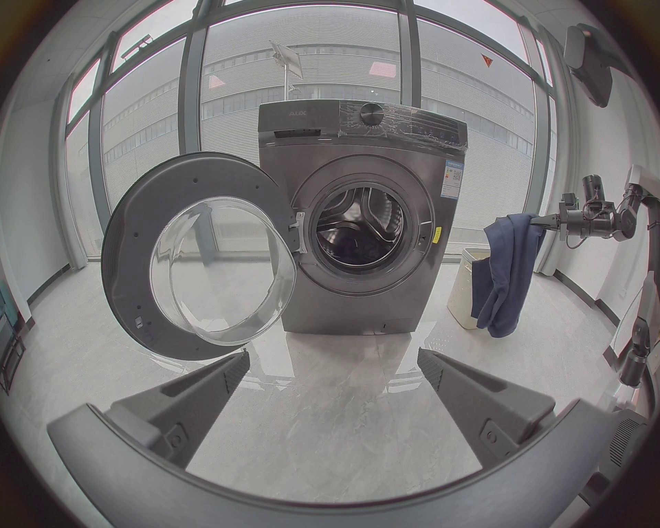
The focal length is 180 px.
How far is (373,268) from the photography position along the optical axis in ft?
2.056

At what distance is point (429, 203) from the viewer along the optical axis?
1.543ft

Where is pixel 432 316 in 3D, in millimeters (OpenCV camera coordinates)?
(543, 284, 843)

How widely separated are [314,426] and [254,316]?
398 millimetres

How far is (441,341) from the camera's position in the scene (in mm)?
702

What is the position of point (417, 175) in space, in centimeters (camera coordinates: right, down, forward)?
(24.0, -24.1, 43.1)

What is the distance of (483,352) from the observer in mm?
607

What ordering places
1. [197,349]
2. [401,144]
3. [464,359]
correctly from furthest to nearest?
[464,359]
[401,144]
[197,349]

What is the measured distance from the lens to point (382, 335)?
2.478 feet

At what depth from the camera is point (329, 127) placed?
374 millimetres

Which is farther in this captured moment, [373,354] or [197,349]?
[373,354]

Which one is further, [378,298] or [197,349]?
[378,298]

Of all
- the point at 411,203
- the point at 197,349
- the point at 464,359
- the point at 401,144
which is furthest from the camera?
the point at 464,359

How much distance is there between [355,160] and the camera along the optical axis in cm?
42.7

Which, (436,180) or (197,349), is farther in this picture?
(436,180)

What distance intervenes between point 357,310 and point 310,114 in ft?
2.125

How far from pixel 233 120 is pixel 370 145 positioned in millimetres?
1168

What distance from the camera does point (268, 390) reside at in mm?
522

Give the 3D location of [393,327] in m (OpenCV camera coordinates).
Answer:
(0.273, 0.280, 0.721)

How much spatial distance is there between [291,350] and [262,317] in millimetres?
376

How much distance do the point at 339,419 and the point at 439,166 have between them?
0.807 metres

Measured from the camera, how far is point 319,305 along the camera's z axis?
25.96 inches

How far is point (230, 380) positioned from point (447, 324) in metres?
1.001
